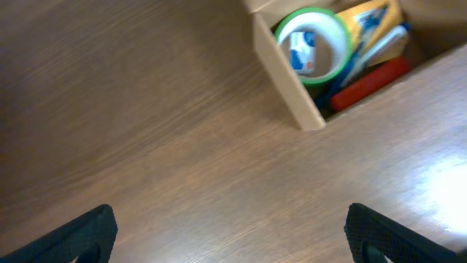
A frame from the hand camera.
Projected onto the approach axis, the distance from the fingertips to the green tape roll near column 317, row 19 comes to 247 mm.
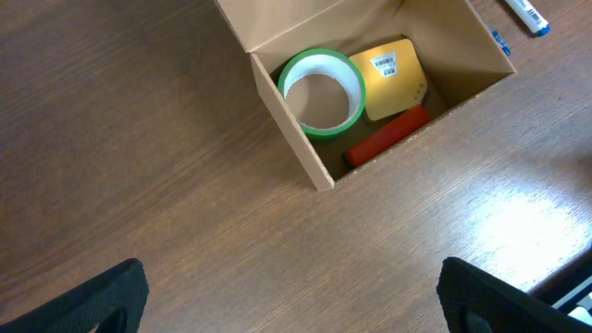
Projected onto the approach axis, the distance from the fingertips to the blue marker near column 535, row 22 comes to 325 mm.
